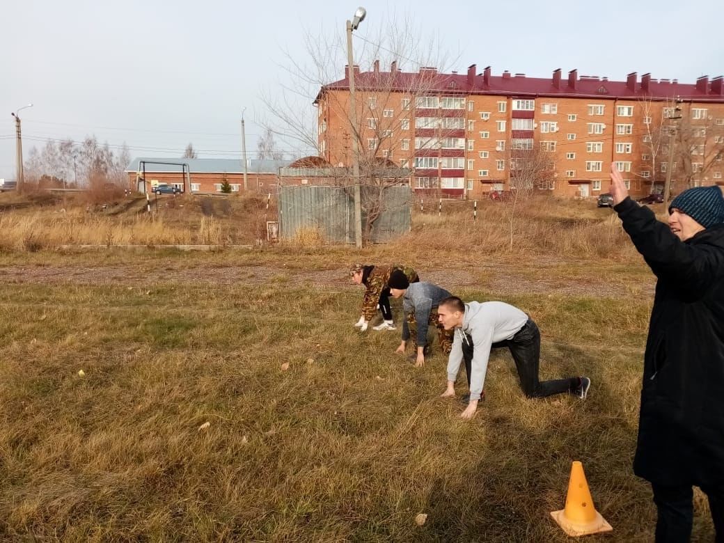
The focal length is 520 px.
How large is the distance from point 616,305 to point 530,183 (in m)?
19.3

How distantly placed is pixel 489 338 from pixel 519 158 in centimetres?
3509

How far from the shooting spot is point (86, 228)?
1695 cm

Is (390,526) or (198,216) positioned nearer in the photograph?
(390,526)

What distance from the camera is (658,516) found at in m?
2.30

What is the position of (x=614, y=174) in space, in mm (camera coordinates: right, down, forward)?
(1091, -420, 2230)

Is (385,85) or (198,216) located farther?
(198,216)

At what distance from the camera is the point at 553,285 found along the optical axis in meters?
10.8

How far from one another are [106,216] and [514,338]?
28331 millimetres

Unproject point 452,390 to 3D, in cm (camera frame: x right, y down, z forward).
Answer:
(83, 108, 471)

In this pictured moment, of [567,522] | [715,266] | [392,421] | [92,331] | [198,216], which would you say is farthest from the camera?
[198,216]

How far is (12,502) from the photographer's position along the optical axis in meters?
3.03

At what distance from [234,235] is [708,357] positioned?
1776 cm

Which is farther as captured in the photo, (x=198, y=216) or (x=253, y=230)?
(x=198, y=216)

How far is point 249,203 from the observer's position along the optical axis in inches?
1387

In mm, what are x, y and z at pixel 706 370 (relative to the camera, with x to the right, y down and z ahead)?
(1394, 401, 2086)

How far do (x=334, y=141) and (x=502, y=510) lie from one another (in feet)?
53.5

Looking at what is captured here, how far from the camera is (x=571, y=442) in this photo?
12.8 feet

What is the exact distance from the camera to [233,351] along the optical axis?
607 cm

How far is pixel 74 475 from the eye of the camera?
133 inches

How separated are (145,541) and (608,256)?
15.3 meters

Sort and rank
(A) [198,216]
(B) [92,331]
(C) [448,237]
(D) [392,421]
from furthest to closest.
(A) [198,216] > (C) [448,237] > (B) [92,331] > (D) [392,421]

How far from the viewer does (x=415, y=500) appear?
10.2 ft
